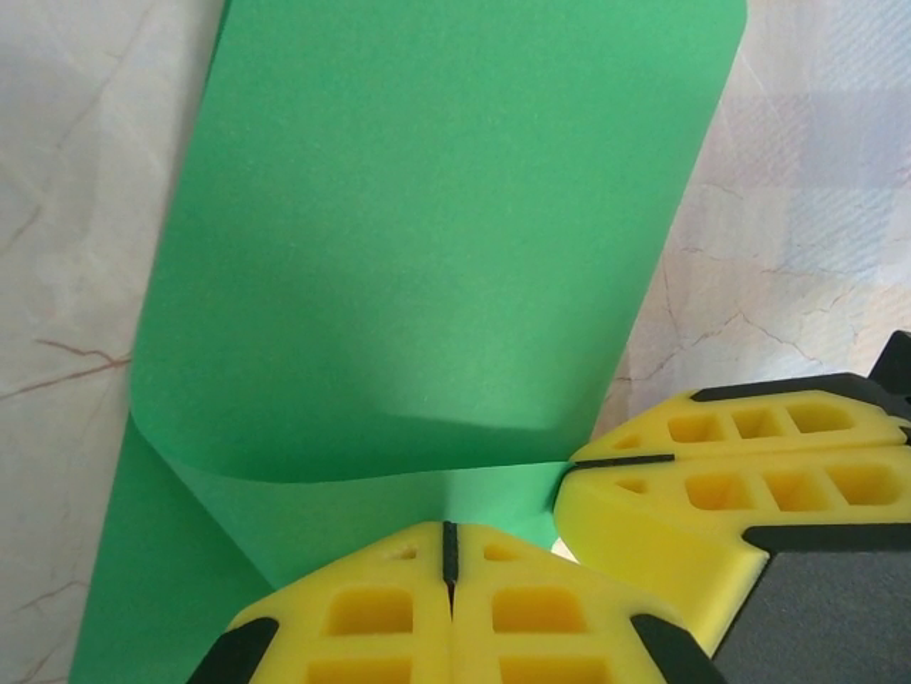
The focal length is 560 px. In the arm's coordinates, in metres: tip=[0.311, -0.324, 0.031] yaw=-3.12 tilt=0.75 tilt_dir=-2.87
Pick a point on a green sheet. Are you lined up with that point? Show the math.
Green sheet: at (429, 193)
Spot straight below the gripper: (411, 527)
Offset right in the image ≈ 0.003 m
Offset up in the image ≈ 0.058 m
Image right, in the arm's axes = (cos(yaw), sin(yaw)) = (cos(-3.12), sin(-3.12)) = (-1.000, -0.022)
Image up, in the arm's axes = (-sin(yaw), cos(yaw)) = (0.022, -1.000)
Move = offset right × image right + offset up × image up = 0.003 × (-1.000, -0.022) + 0.058 × (0.022, -1.000) = (-0.002, -0.058) m
Target = tip + move = (0.311, -0.324) + (-0.002, -0.058) = (0.309, -0.382) m
Length of the move = √((-0.002)² + (-0.058)²) = 0.058 m
Lined up (within 0.02 m)? 0.058 ≥ 0.02, so no
